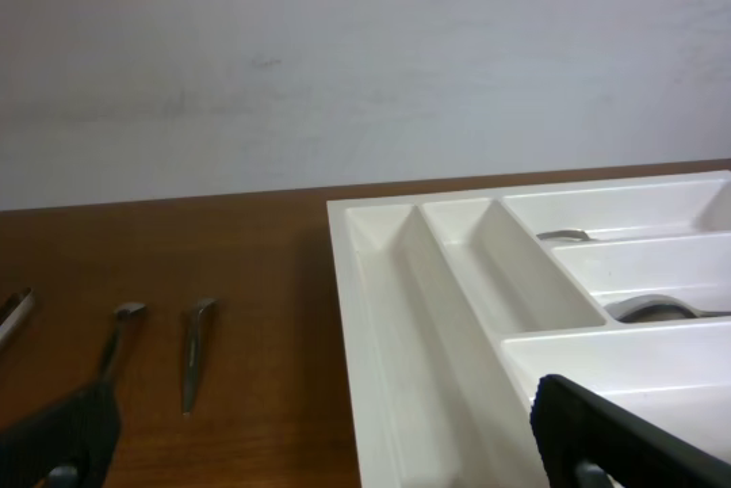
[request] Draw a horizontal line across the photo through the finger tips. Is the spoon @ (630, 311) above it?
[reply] yes
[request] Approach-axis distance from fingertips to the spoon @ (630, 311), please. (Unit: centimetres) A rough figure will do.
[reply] 23
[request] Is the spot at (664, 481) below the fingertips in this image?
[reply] yes
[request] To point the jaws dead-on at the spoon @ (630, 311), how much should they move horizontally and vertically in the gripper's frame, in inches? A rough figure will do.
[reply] 10 to the right and 5 down
